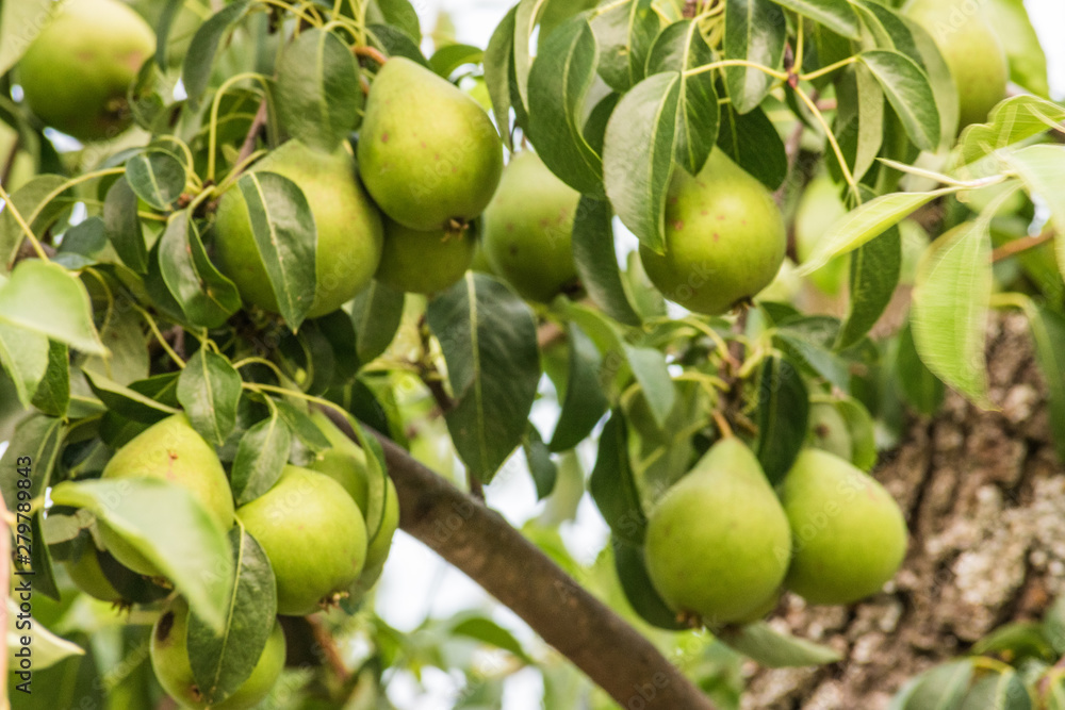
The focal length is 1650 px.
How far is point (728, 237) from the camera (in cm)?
63.1
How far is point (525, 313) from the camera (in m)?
0.748
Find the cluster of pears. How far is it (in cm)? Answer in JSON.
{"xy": [380, 195], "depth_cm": 64.1}
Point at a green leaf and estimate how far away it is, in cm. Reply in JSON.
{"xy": [486, 367], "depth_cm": 72.9}
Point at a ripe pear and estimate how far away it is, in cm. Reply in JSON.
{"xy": [719, 538], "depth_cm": 70.4}
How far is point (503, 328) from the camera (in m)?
0.738
